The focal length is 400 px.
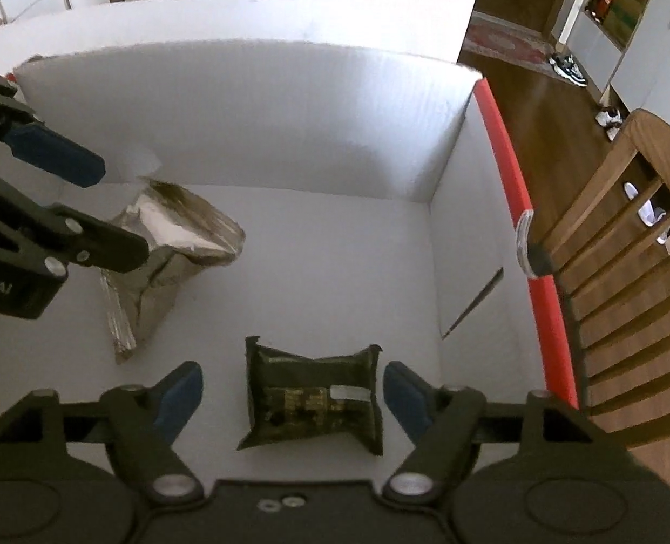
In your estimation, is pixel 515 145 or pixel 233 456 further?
pixel 515 145

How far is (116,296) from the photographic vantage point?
196 mm

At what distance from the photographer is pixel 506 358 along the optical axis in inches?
5.70

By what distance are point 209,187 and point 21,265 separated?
19.1 cm

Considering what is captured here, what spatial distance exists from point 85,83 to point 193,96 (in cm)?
6.8

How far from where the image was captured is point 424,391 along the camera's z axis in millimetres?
106

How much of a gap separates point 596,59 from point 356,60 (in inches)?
102.13

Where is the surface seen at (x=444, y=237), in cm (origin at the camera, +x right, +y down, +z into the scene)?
(6.5, -2.0, 23.2)

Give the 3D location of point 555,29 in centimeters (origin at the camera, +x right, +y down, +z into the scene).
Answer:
(158.0, -166.5, 211.8)

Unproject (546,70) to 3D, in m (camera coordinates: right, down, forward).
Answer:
(1.307, -1.198, 1.971)

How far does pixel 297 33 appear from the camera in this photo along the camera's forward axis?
15.39 inches

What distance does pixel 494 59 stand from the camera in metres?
1.93

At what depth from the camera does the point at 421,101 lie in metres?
0.21

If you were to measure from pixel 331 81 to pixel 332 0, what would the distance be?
1036 mm

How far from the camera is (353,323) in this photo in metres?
0.23

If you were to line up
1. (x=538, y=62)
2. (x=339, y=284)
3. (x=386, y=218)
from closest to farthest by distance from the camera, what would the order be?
(x=339, y=284), (x=386, y=218), (x=538, y=62)

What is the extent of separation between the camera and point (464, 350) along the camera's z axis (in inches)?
7.37

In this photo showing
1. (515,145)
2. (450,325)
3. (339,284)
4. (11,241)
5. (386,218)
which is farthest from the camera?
(515,145)

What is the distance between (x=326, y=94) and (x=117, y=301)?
6.38 inches

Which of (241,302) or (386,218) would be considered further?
(386,218)

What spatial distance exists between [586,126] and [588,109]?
222 mm

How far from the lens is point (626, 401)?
469 mm

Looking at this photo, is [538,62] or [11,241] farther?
[538,62]
